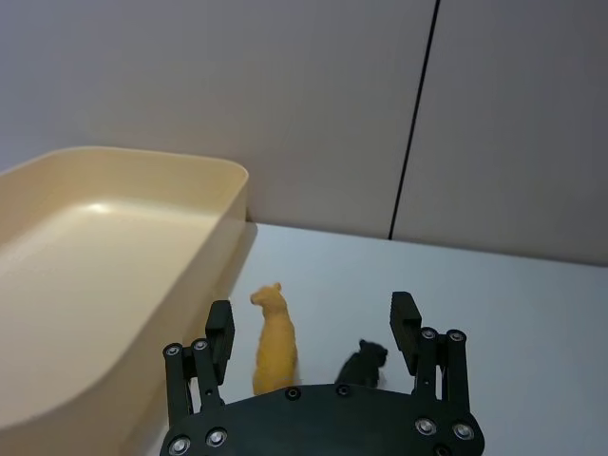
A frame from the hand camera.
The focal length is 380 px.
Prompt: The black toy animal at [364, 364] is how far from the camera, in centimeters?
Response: 30.7 cm.

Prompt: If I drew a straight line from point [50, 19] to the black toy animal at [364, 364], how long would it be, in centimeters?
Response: 47.0 cm.

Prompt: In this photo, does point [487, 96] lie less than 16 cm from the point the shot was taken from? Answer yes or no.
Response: No.

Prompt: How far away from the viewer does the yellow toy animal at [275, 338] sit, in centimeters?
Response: 25.7 cm.

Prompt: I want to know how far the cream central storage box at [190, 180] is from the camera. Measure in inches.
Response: 18.2 in.

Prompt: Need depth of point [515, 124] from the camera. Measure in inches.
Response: 14.7 in.

